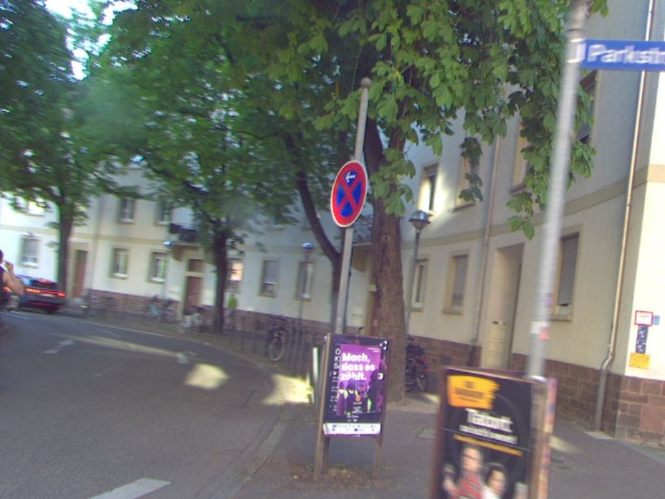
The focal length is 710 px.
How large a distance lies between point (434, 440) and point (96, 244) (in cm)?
3748

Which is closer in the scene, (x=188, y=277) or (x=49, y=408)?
(x=49, y=408)

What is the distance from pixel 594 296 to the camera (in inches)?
469

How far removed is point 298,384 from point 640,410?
21.6 feet

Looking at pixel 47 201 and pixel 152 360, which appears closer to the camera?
pixel 152 360

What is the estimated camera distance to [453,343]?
19.8m

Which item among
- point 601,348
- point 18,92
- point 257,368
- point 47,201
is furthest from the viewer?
point 47,201

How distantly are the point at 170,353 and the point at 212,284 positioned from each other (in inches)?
735

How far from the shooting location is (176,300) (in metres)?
39.1

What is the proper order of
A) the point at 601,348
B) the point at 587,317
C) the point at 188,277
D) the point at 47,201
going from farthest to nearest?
the point at 47,201
the point at 188,277
the point at 587,317
the point at 601,348

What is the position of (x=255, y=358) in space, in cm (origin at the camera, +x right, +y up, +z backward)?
(-210, -292, -1974)

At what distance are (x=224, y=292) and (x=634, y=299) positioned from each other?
2231 cm

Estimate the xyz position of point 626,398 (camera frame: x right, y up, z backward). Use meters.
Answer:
(4.34, -2.09, -9.87)

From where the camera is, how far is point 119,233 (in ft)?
139

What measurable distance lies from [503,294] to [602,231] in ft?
19.5

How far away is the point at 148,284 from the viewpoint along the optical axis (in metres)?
40.6

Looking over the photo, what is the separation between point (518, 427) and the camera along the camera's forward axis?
3.25 m

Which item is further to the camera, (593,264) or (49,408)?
(593,264)

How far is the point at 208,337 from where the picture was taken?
27.5 metres

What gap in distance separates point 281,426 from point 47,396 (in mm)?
3168

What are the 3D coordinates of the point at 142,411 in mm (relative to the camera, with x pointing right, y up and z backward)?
(-2364, -1968, -9108)

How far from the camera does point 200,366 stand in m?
16.0

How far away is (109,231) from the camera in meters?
42.7
